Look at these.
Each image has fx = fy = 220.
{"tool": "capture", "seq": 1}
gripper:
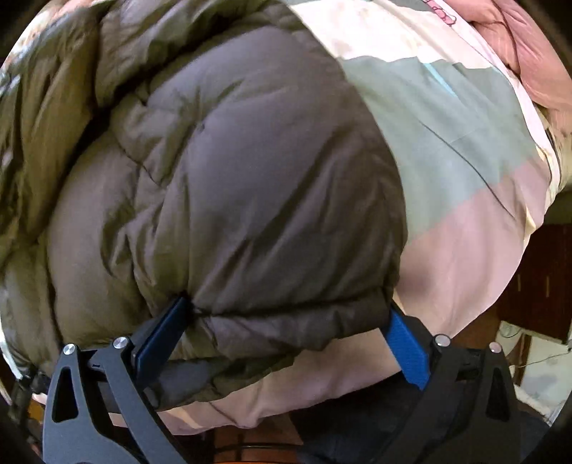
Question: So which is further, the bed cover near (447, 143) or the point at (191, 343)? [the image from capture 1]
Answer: The bed cover near (447, 143).

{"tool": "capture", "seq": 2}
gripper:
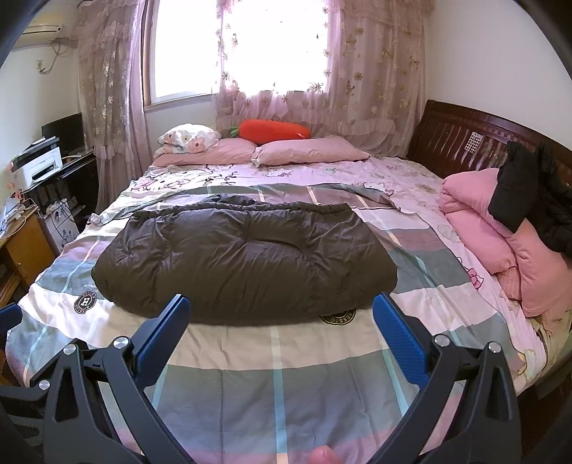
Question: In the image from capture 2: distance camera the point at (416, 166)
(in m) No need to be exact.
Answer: 1.35 m.

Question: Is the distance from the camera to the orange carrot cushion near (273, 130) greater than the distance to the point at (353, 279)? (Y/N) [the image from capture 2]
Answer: Y.

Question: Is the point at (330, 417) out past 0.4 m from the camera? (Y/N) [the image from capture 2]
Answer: N.

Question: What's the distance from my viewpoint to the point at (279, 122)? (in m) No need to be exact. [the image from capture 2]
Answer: 1.40 m.

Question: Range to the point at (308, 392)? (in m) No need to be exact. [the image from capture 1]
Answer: 0.12 m.

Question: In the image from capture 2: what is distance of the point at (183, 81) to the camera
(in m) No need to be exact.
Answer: 1.28 m.

